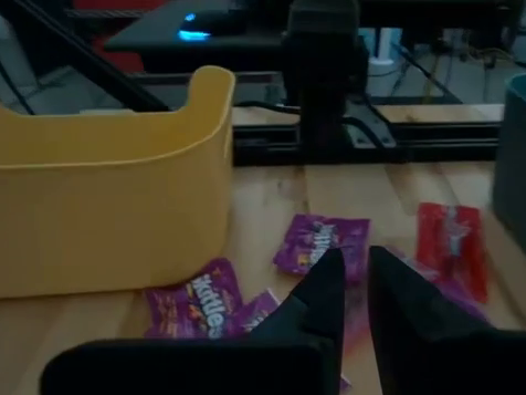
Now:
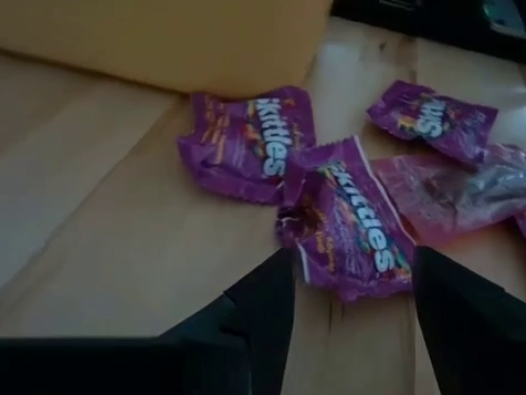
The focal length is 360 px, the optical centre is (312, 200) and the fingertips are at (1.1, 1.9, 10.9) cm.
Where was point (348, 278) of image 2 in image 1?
out of view
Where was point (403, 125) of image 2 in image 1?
[302, 262]
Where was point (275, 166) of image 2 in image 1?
[217, 332]
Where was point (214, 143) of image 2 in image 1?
[170, 332]
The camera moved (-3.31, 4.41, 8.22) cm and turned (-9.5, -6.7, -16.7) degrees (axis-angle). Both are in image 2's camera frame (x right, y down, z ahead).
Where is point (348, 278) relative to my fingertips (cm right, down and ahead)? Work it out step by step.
In image 1: out of view, so can't triangulate
Estimated depth ≈ 12.0 cm
Right of the camera = (x − centre x) × depth ÷ focal length = (348 − 312) × 12.0 ÷ 360 = 1.2 cm
Down from the camera = (y − centre y) × depth ÷ focal length = (278 − 200) × 12.0 ÷ 360 = 2.6 cm
From the fingertips = (right, down, depth) − fingertips = (1.2, 2.6, 12.0) − (1.1, 1.9, 10.9) = (0.1, 0.7, 1.1) cm
Is that point where the fingertips would close? maybe
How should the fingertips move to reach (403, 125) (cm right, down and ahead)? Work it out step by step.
In image 1: (302, 262)
Lens distortion: small
Without the rotation = (302, 262) rotated by (9.5, 6.7, 16.7) degrees = (335, 203)
Disparity in y = 203 − 125 = 78 px
Pixels from centre = 203 − 200 = 3 px
Depth = (focal length × move down − pixels from centre × move ahead) ÷ disparity = (360 × 4.41 − 3 × 8.22) ÷ 78 = (1587.6 − 24.66) ÷ 78 = 1562.94 ÷ 78 = 20.0 cm
Right of the camera = (x − centre x) × depth ÷ focal length = (403 − 312) × 20.0 ÷ 360 = 5.1 cm
Down from the camera = (y − centre y) × depth ÷ focal length = (125 − 200) × 20.0 ÷ 360 = -4.2 cm
From the fingertips = (right, down, depth) − fingertips = (5.1, -4.2, 20.0) − (1.1, 1.9, 10.9) = (4.0, -6.1, 9.1) cm
Is that point where the fingertips would close? no
